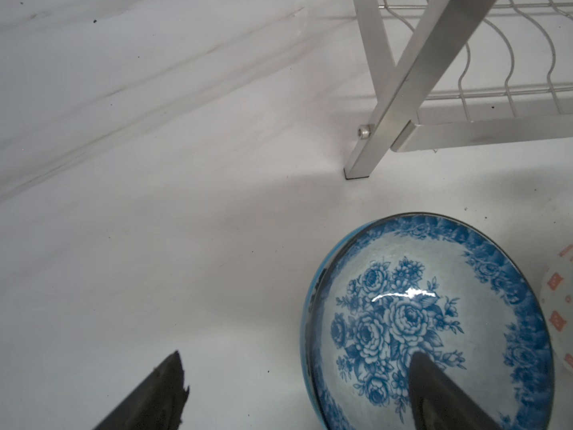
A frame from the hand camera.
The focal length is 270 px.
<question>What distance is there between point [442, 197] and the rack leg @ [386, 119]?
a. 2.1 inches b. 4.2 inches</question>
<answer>b</answer>
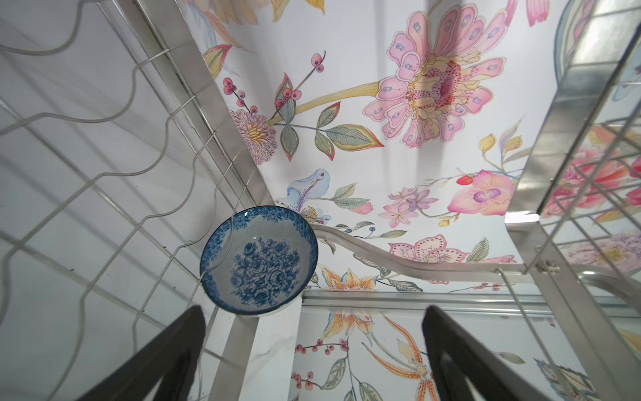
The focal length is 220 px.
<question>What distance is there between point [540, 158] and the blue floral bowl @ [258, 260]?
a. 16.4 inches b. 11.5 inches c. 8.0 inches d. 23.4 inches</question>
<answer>b</answer>
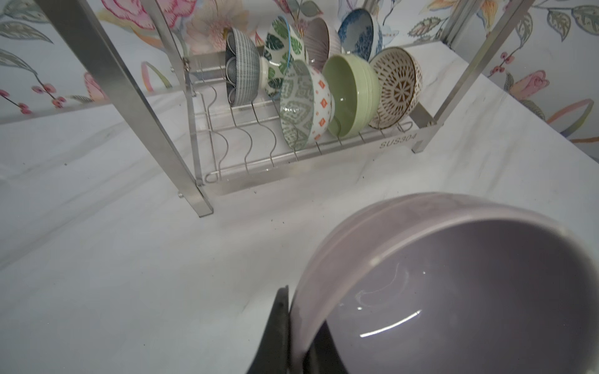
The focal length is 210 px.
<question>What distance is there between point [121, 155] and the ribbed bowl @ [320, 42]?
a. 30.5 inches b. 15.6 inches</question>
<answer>b</answer>
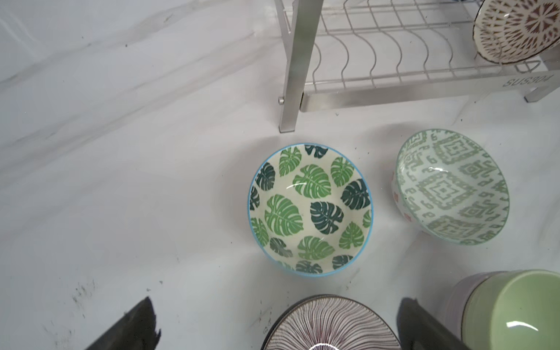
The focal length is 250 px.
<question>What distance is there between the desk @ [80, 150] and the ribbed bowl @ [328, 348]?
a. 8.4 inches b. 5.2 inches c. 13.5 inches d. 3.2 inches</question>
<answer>c</answer>
